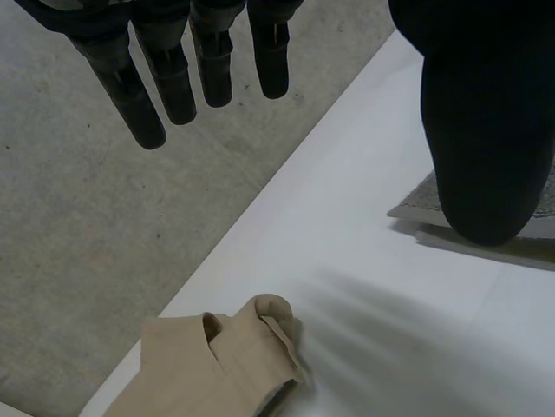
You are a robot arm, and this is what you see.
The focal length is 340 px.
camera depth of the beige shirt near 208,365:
25.9 cm
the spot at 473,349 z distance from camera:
19.8 cm
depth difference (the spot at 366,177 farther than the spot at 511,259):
21.1 cm
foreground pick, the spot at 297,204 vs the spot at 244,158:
the spot at 297,204
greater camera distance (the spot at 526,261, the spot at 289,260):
the spot at 289,260
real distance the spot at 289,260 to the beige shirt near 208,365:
19.0 cm
